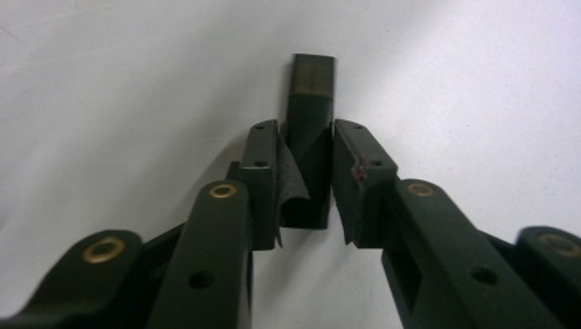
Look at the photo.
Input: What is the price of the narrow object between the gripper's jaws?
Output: The price of the object cannot be determined from the photo.
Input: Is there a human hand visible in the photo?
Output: No, there is not.
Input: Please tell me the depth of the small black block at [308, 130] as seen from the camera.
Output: about 9.4cm
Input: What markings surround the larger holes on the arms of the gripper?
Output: Brass-coloured rings
